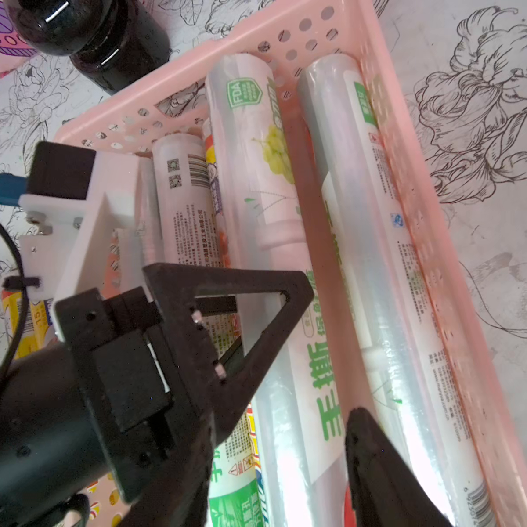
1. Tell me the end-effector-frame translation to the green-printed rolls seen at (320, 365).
right by 0.7 inches, then down by 1.0 inches, then forward by 2.0 inches
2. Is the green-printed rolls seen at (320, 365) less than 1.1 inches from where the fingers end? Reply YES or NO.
NO
